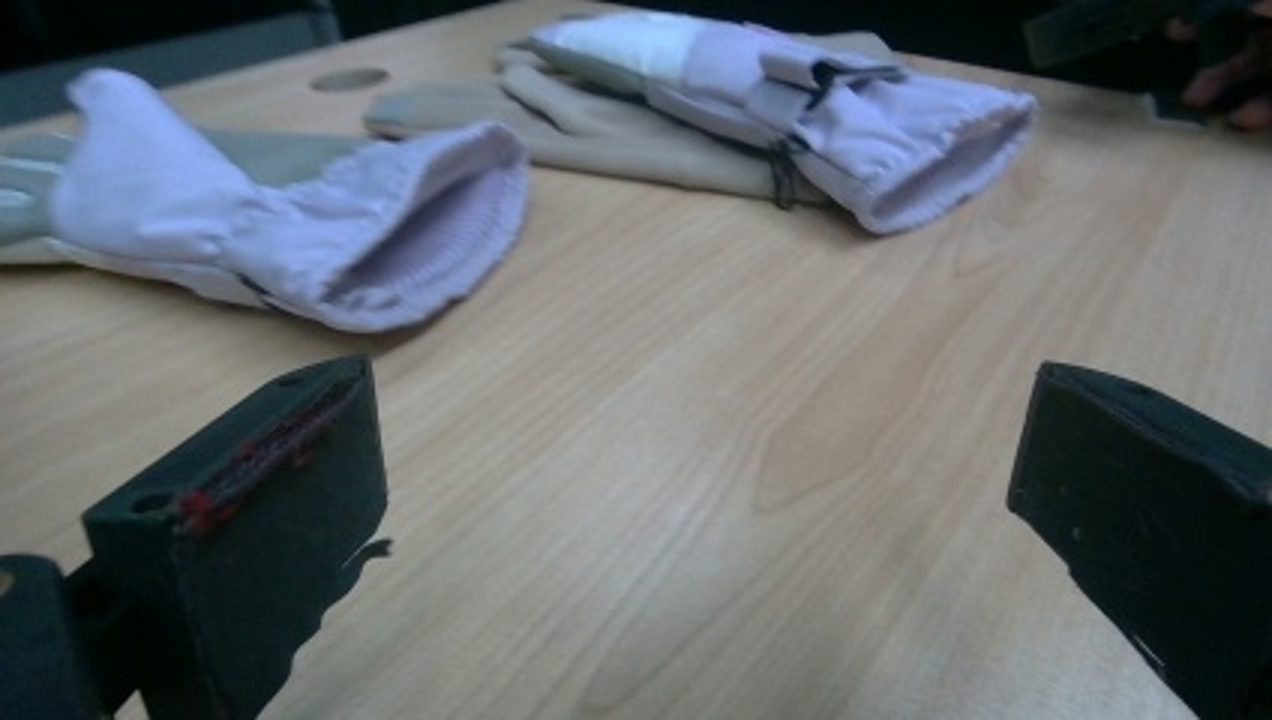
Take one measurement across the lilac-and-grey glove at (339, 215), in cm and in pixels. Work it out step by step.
Actual size: about 16.1 cm
Edges: (57, 176), (512, 239)
Size in pixels = sqrt((512 - 57)^2 + (239 - 176)^2) = 459 px
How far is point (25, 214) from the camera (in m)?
0.237
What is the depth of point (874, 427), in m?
0.173
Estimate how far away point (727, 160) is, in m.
0.281
